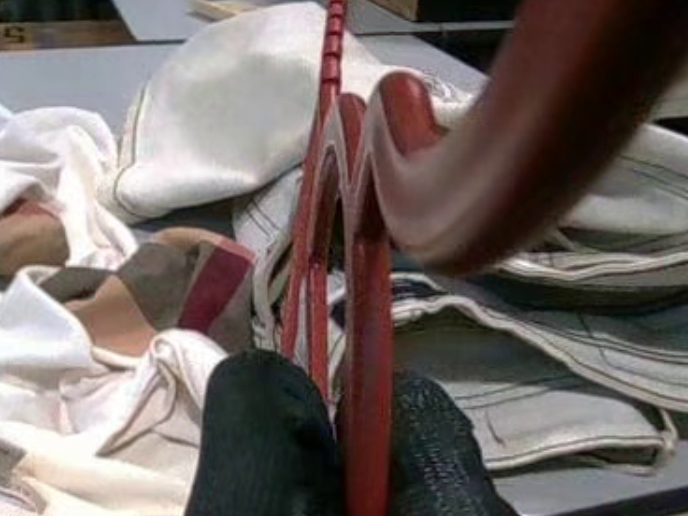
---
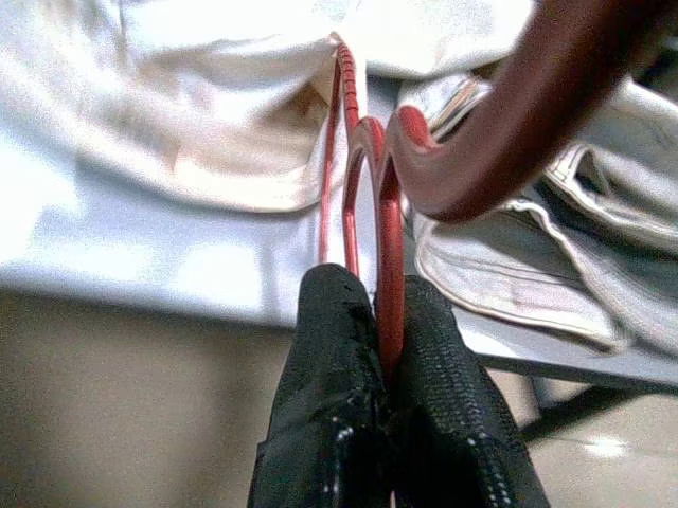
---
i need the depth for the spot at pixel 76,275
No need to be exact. 18 cm
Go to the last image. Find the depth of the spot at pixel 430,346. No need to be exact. 7 cm
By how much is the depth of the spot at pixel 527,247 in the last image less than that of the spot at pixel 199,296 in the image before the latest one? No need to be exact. 7 cm
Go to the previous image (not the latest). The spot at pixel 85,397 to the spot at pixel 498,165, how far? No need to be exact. 23 cm
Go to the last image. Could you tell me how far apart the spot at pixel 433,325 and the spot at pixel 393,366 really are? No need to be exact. 1 cm
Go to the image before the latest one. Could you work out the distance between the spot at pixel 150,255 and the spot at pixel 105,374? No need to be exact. 6 cm
